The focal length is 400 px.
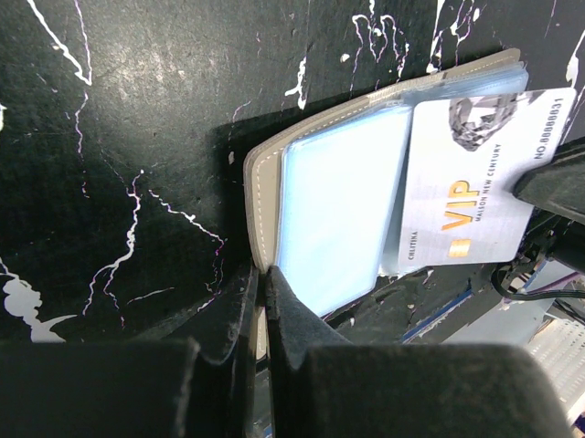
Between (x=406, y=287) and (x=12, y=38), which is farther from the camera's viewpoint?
(x=406, y=287)

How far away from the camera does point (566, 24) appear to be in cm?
21.7

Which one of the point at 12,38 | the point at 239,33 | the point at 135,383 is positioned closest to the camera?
the point at 135,383

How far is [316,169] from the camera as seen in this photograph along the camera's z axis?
12.7cm

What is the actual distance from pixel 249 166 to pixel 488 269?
31.5 cm

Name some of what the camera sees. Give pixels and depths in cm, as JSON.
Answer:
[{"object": "pale grey credit card", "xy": [471, 182], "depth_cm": 16.9}]

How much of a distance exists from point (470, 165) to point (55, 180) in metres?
0.15

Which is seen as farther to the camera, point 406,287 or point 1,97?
point 406,287

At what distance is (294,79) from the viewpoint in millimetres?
123

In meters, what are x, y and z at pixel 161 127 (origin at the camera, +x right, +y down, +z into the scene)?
(-0.035, -0.024, 0.103)

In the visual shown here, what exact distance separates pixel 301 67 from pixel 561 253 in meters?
0.40

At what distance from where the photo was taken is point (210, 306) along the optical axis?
0.325ft

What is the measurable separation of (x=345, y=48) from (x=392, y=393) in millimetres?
120

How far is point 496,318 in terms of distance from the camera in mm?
476

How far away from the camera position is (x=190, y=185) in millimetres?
117

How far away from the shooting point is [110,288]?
11.7 centimetres

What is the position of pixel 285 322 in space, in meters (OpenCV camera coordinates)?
(-0.002, 0.023, 0.089)

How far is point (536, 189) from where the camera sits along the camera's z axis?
162 millimetres
